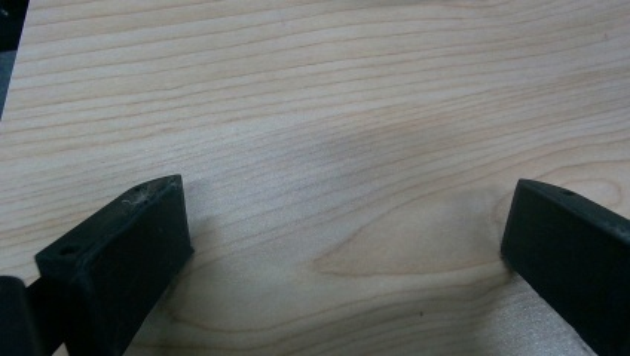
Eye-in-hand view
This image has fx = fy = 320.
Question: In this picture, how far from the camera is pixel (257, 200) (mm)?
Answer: 102 mm.

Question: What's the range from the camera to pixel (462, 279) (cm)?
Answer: 9.2 cm.

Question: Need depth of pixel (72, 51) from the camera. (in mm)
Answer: 128 mm.

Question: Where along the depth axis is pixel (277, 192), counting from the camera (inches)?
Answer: 4.1 in.

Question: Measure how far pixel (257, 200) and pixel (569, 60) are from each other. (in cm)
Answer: 13.4 cm.

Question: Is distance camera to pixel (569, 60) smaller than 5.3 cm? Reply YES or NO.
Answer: NO.

